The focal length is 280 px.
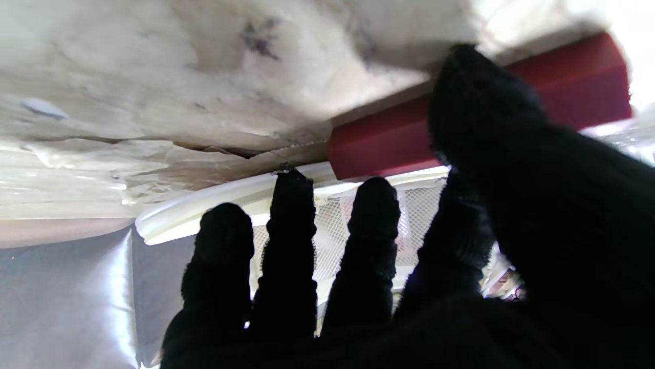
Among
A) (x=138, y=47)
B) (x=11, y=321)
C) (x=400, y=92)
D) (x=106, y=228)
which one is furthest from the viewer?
(x=106, y=228)

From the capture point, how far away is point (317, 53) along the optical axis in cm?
6.4

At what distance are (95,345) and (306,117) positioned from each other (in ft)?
1.465

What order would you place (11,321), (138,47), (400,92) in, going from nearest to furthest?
(138,47) → (400,92) → (11,321)

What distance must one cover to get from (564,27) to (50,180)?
23.7 centimetres

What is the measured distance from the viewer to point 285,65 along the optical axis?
0.219 feet

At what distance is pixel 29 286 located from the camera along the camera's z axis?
318 millimetres

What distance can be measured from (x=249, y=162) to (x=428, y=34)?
11.0cm

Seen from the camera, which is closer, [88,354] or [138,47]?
[138,47]

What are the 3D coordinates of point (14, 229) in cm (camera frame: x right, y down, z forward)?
(-36.5, 5.3, 31.8)

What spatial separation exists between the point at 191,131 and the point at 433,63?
0.274 feet

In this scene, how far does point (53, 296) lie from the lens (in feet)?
1.093

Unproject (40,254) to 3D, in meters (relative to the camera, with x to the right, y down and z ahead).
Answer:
(-0.350, 0.087, 0.335)

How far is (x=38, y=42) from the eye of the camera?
51 mm

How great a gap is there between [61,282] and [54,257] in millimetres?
32

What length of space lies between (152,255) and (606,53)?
53.1 centimetres

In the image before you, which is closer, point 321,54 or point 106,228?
point 321,54

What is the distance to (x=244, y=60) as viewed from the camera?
63mm

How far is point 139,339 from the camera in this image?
15.43 inches

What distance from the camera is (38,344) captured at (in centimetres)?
31.0

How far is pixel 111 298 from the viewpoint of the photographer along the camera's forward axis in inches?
14.99

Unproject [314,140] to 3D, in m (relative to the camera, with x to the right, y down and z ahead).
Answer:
(-0.006, -0.019, 0.124)

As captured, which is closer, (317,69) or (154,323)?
(317,69)
